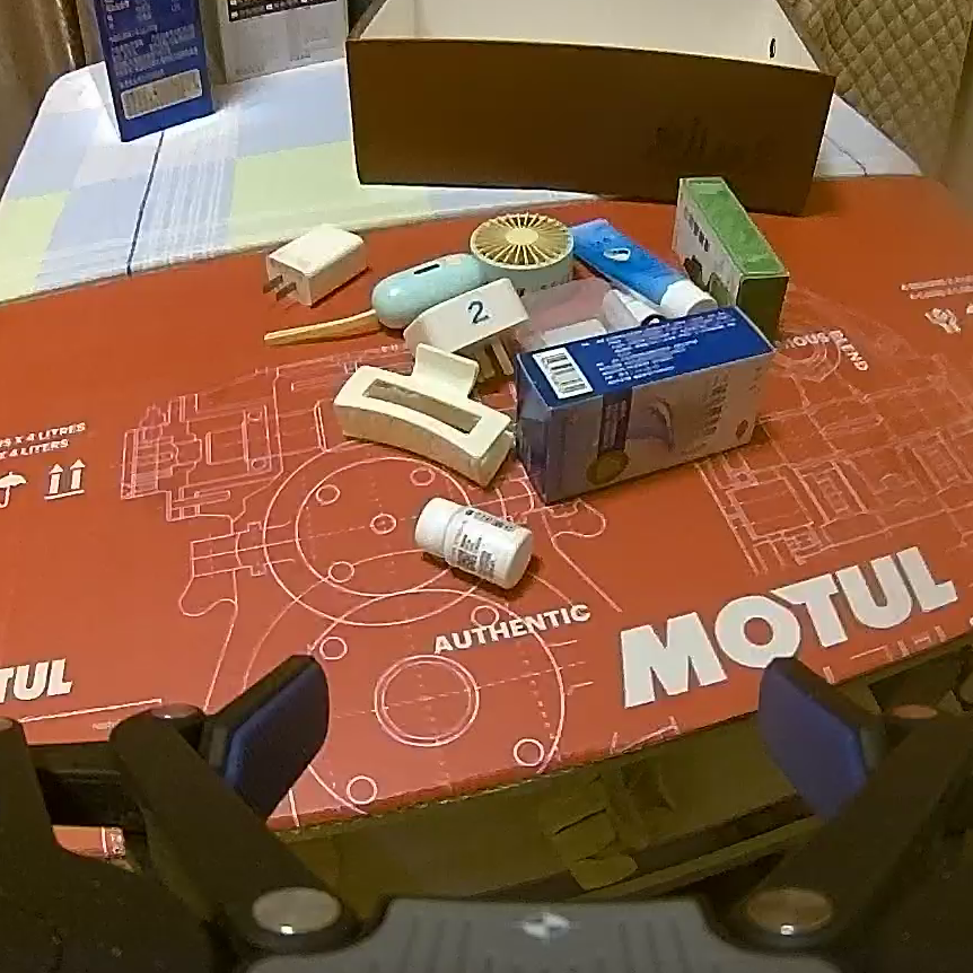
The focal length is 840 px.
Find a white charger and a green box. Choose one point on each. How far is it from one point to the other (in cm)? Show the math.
White charger: pixel (314, 265), depth ≈ 49.2 cm
Green box: pixel (721, 250), depth ≈ 46.8 cm
Offset in the image plane ≈ 24.3 cm
Depth offset = 49.2 - 46.8 = 2.4 cm
Total distance = √(offset in the image plane² + depth offset²) = √(24.3² + 2.4²) = 24.4 cm
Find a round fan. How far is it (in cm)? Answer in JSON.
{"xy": [526, 250], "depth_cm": 49.6}
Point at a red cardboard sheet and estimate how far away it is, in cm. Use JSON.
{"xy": [145, 515], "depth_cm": 38.7}
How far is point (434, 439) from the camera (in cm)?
40.2
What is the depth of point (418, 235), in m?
0.559
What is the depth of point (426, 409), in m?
0.419
